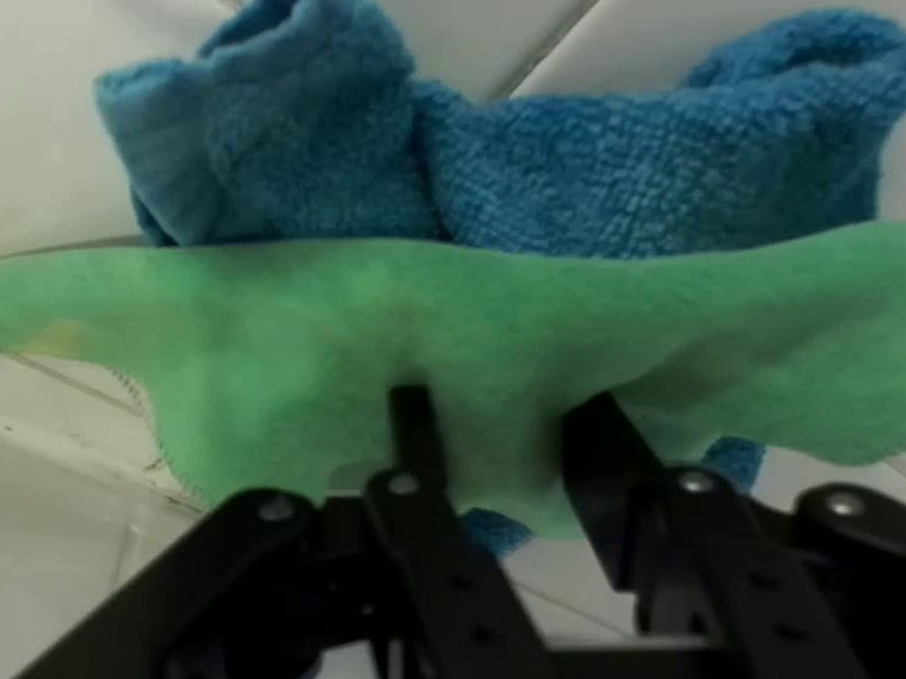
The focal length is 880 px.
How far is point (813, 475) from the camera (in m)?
0.252
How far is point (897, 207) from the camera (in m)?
0.190
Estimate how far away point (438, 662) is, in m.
0.084
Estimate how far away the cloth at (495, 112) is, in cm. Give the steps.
Real size ≈ 14.0 cm
Opposite edges: (96, 102), (897, 123)
Size in pixels = √((897 - 96)² + (123 - 102)²) = 801 px
Depth = focal length × real size / size in pixels = 880 × 14.0 / 801 = 15.4 cm
